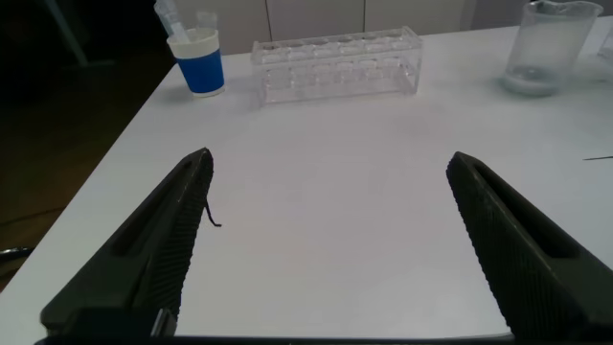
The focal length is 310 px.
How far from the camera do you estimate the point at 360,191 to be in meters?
0.32

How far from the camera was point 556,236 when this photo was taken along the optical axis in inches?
3.01

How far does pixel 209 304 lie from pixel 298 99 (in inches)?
12.71

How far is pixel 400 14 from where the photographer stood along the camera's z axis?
1185 millimetres

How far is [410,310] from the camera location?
219mm

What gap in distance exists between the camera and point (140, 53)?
10.185ft

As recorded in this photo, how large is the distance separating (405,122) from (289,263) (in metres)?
0.25

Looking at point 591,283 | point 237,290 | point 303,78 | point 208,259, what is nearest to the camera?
point 591,283

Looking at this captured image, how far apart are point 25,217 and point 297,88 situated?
1.69m

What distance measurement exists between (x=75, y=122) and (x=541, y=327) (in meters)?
2.69

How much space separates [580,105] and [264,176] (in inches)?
16.38

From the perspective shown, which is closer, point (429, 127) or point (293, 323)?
point (293, 323)

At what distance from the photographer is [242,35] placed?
1.28 meters

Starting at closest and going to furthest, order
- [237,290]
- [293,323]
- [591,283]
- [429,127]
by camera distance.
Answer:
[591,283]
[293,323]
[237,290]
[429,127]

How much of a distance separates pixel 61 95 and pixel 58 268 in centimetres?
295.3

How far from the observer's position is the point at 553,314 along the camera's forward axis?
67 mm

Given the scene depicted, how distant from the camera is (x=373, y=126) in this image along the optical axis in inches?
15.80

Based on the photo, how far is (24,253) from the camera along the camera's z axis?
106.3 centimetres

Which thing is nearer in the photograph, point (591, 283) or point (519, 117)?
point (591, 283)

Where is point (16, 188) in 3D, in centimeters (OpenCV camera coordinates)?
(-152.5, 9.1, 164.6)

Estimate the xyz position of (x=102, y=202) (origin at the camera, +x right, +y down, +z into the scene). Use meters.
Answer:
(-0.218, 0.034, 0.337)

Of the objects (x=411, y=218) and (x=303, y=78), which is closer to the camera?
(x=411, y=218)

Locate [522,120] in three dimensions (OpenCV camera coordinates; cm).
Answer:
(27.7, -6.4, 38.4)
